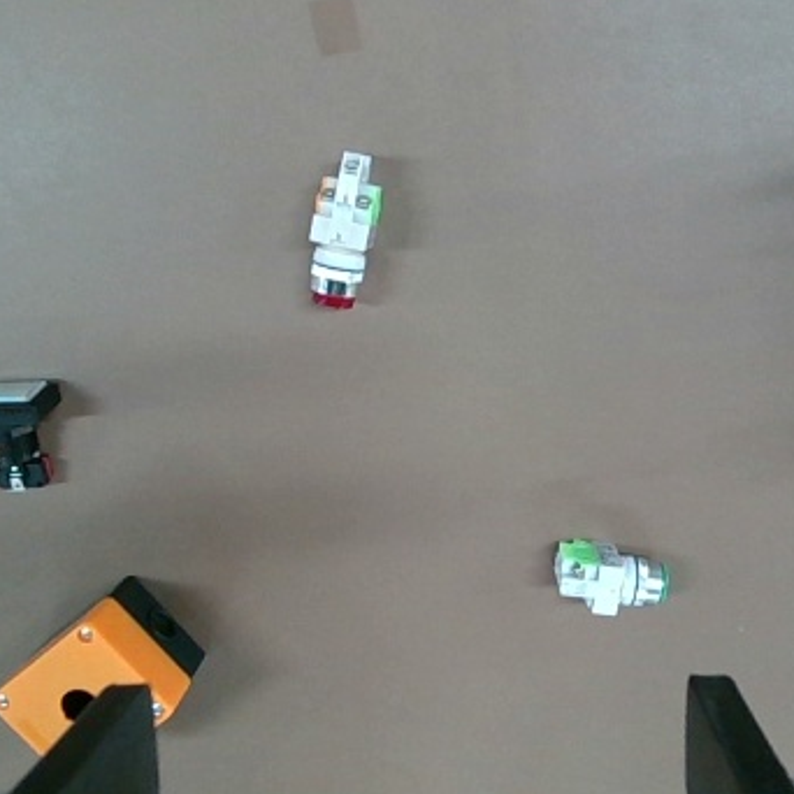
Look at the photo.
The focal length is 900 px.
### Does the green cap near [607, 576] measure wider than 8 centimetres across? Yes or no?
No.

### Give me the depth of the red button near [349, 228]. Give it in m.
0.471 metres.

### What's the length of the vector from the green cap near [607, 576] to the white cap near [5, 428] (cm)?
34.8 centimetres.

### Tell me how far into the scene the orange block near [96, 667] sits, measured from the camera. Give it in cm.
49.2 centimetres.

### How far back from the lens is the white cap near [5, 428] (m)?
0.498 metres.

